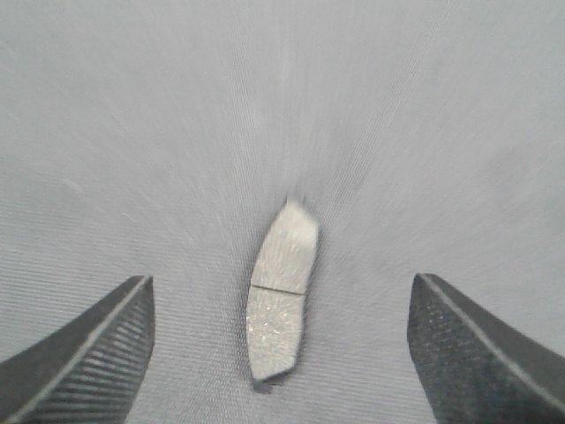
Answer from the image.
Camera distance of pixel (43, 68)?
Maybe 33.0 cm.

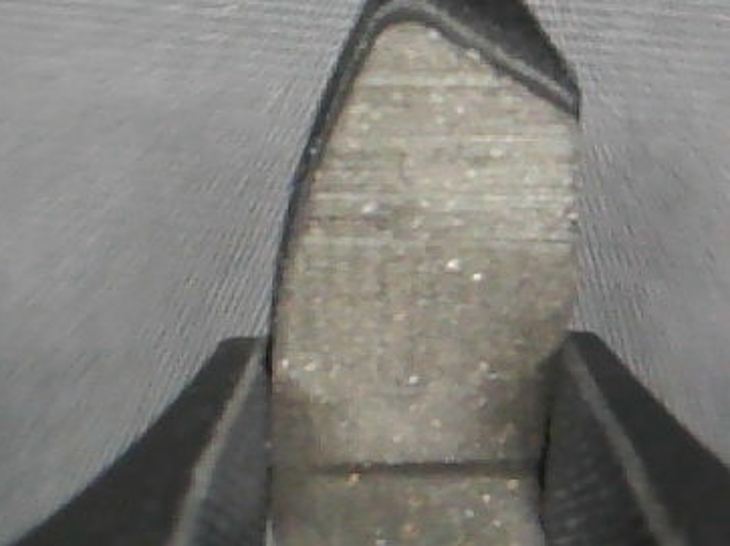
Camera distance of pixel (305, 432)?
Maybe 11.7 cm.

